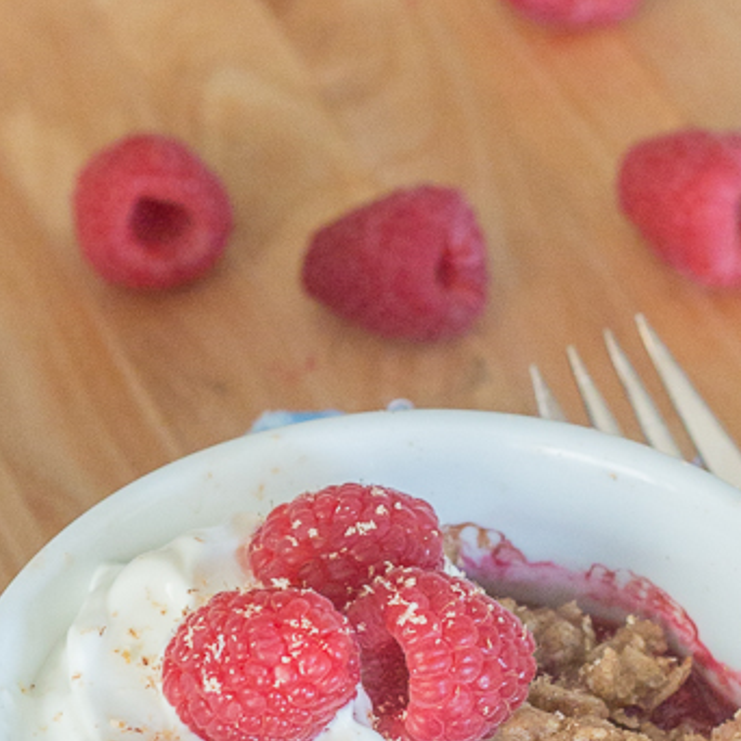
> Estimate the camera's range to the raspberry at pixel [261, 670].
About 32.9 cm.
> the camera and the point at [356, 371] more than 70 cm apart?
No.
> Estimate the real-world distance between the raspberry at pixel [261, 670] and the point at [170, 232].
Approximately 15.2 cm.
> What's the distance from my viewpoint to the point at [170, 232]?
I'd say 46.2 cm.
> I need to know: is the point at [230, 367] over 80 cm from the camera?
No.
